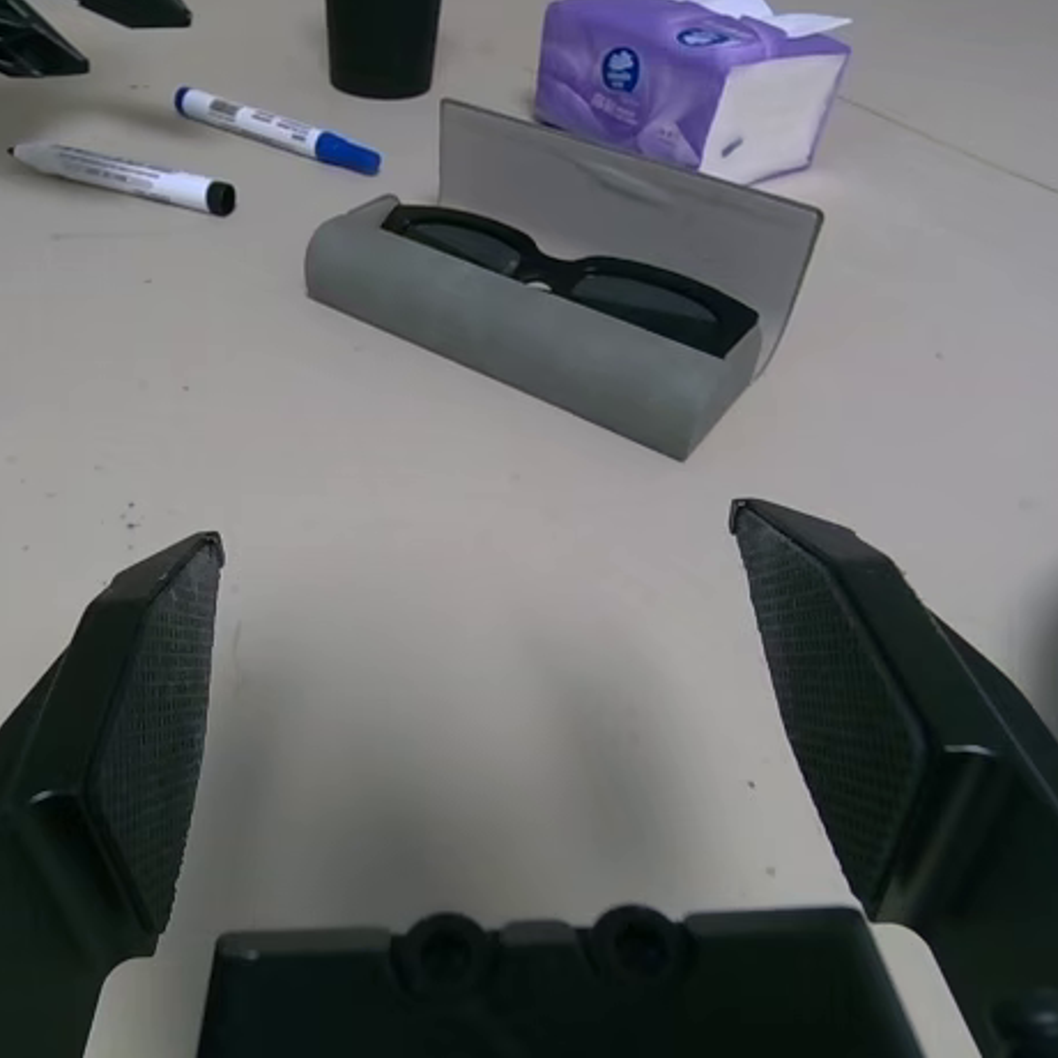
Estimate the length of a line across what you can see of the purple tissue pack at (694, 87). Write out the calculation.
Real span ≈ 14.5 cm
Edges: (542, 50), (823, 119)
Span in the image = √((823 − 542)² + (119 − 50)²) = 289 px
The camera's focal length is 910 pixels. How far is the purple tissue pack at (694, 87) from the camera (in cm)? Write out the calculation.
Depth = focal length × real span / span in the image = 910 × 14.5 / 289 = 45.7 cm
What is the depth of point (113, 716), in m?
0.087
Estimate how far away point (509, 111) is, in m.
0.508
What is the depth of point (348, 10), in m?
0.481
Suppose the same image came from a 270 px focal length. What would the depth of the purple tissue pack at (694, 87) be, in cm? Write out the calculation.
Depth = focal length × real span / span in the image = 270 × 14.5 / 289 = 13.5 cm
